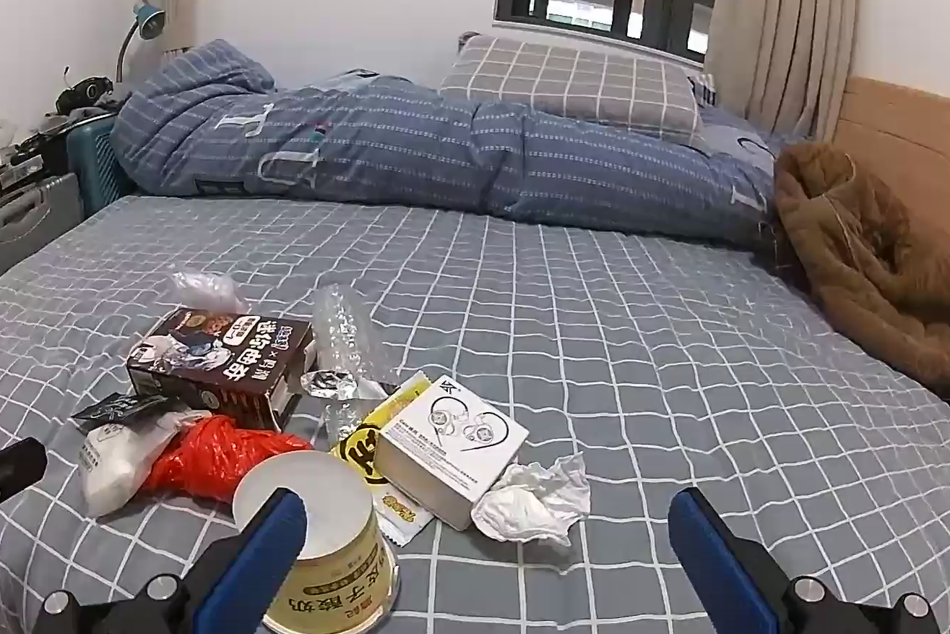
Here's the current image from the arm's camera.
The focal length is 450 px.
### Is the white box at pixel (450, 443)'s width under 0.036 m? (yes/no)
no

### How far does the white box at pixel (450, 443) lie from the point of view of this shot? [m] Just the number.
0.261

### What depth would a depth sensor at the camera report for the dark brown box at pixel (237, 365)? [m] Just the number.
0.295

